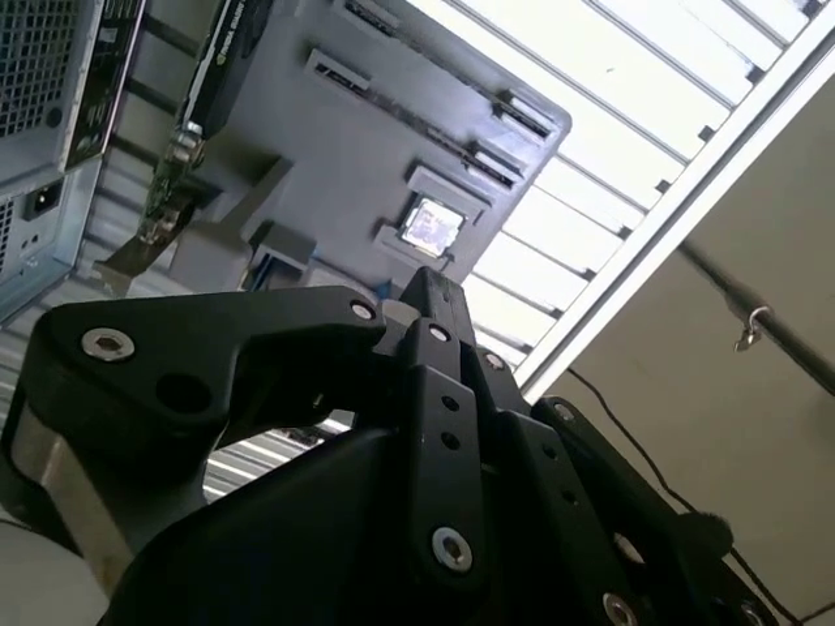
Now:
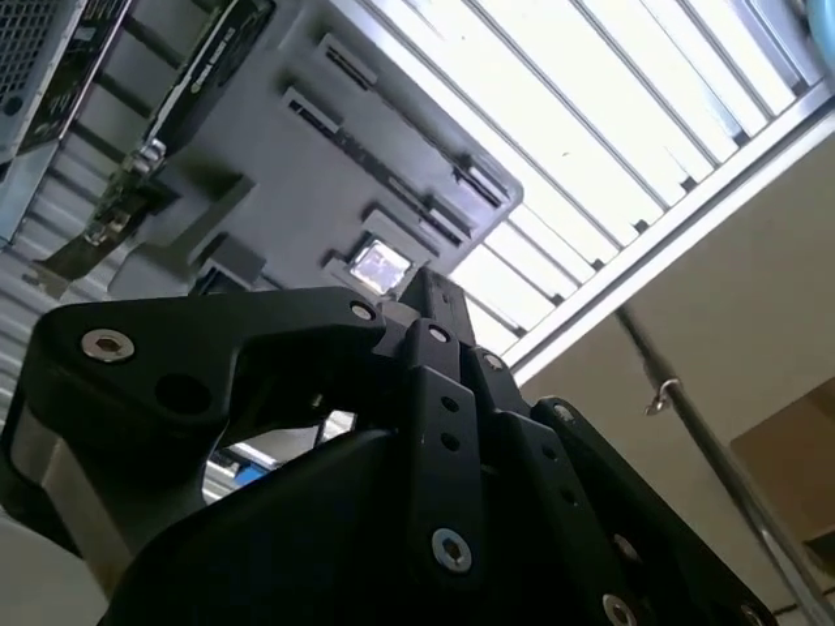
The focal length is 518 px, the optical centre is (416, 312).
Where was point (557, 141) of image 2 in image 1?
[599, 56]
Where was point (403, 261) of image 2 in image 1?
[455, 216]
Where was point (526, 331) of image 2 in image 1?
[595, 273]
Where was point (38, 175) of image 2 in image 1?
[88, 197]
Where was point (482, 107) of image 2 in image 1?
[513, 35]
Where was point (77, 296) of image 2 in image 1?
hidden
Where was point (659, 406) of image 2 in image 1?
[750, 339]
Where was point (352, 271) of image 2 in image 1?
[405, 236]
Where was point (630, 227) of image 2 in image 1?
[694, 137]
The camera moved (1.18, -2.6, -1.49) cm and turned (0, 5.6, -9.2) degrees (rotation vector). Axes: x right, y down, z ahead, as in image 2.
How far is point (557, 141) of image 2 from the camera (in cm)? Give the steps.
Match in image 1: (599, 56)
Lens distortion: small
Corrected for the turn = (599, 56) rotated by (0, -5.6, 9.2) degrees = (581, 92)
Disparity in y = 92 - 141 = -49 px
Pixels from centre = 92 - 312 = -220 px
Depth = (focal length * move down - pixels from centre * move ahead) / disparity = (518 * (-2.6) - (-220) * (-1.49)) / (-49) = (-1346.8 - 327.8) / (-49) = -1674.6 / (-49) = 34.2 cm
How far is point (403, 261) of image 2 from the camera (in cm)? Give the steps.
Match in image 1: (455, 216)
Lens distortion: small
Corrected for the turn = (455, 216) rotated by (0, -5.6, 9.2) degrees = (419, 220)
Disparity in y = 220 - 261 = -41 px
Pixels from centre = 220 - 312 = -92 px
Depth = (focal length * move down - pixels from centre * move ahead) / disparity = (518 * (-2.6) - (-92) * (-1.49)) / (-41) = (-1346.8 - 137.08) / (-41) = -1483.88 / (-41) = 36.2 cm
